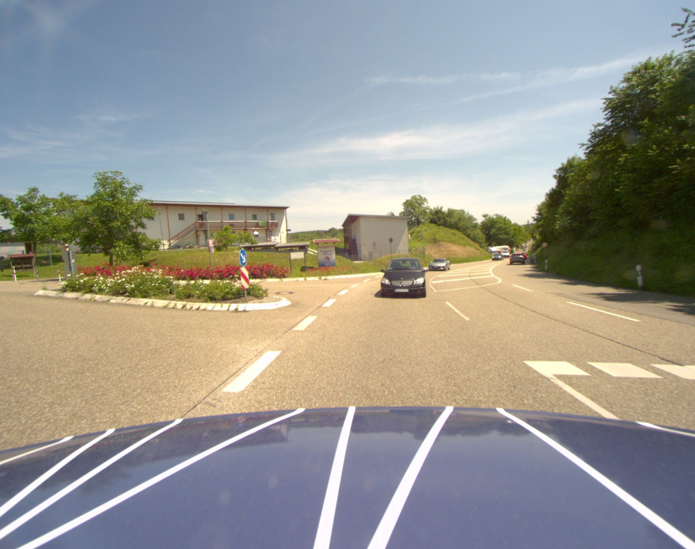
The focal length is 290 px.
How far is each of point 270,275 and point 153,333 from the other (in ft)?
40.9

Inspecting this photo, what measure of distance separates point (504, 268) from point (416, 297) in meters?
19.8

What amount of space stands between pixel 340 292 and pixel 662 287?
1377 cm

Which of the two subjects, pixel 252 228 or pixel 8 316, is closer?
pixel 8 316

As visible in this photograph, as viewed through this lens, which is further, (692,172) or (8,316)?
(692,172)

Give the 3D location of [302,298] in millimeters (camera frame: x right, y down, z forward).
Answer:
(-1870, 982, 12188)

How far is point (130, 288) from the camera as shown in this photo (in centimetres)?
1093

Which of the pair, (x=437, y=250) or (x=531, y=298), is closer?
(x=531, y=298)

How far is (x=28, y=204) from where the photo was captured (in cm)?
2707

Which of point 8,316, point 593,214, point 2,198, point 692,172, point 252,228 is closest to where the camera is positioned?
point 8,316

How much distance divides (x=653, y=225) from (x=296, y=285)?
782 inches

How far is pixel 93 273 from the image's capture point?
18520 mm

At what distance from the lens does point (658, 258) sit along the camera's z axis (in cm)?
1336

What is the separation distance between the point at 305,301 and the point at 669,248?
55.3 ft

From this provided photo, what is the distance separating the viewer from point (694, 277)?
1068cm

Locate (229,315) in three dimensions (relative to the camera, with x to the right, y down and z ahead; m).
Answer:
(-3.51, 1.22, 8.73)

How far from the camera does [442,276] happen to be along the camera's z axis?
18.9 meters

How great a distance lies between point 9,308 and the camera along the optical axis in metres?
10.2

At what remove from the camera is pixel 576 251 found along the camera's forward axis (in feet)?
78.3

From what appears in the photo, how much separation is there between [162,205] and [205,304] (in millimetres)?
39405

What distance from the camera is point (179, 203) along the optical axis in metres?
40.8

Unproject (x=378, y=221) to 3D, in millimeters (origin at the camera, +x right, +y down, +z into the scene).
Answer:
(4339, -7511, 40592)

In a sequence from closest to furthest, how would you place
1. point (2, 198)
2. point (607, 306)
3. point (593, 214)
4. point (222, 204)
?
point (607, 306) → point (593, 214) → point (2, 198) → point (222, 204)
